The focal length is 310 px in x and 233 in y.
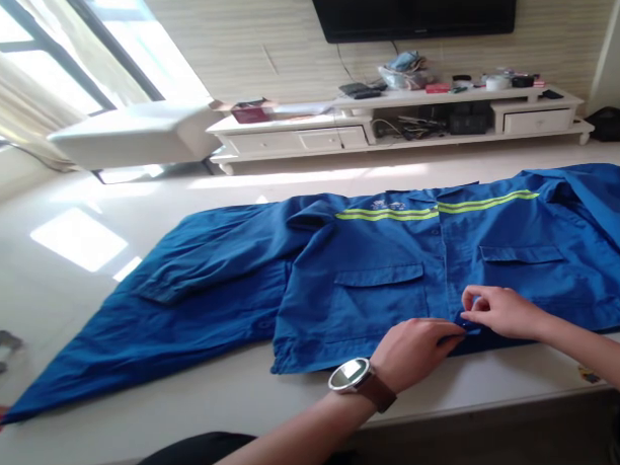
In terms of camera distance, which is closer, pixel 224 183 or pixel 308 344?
pixel 308 344

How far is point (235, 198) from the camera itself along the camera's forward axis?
92.38 inches

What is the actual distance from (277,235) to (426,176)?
1259 mm

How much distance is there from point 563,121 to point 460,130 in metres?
0.602

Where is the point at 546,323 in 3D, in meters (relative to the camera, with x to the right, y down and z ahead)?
(0.241, 0.134, 0.276)

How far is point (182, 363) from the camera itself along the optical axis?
57.8 centimetres

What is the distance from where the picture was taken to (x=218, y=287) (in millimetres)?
706

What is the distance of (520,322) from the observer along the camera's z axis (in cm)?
29.7

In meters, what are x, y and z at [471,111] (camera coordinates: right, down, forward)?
(0.820, -0.891, 1.552)

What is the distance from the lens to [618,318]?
32.4cm

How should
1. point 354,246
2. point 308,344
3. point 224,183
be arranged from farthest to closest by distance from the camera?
point 224,183 → point 354,246 → point 308,344

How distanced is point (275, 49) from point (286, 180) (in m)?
0.977

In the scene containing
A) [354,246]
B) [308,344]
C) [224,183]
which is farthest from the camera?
[224,183]

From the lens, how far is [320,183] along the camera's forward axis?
200.6 centimetres

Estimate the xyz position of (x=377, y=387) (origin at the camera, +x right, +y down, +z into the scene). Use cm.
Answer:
(6.2, 20.5, 31.7)

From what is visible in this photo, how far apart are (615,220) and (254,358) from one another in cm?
68.0

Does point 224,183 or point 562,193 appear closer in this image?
point 562,193

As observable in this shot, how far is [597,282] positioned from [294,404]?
508mm

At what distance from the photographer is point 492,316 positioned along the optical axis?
335mm

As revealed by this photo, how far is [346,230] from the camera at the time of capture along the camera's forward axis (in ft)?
2.488

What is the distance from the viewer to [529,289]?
422 millimetres

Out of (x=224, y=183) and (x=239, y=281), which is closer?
(x=239, y=281)

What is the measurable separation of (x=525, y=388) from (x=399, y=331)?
0.685ft
